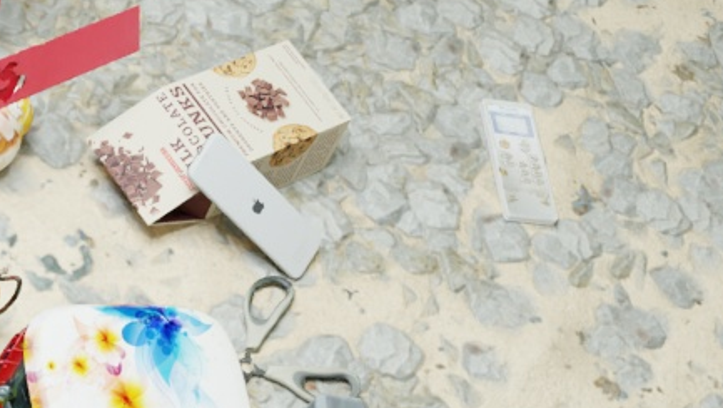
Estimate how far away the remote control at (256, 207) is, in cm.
125.3
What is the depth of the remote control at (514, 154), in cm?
141.9
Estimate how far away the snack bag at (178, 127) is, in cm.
129.5
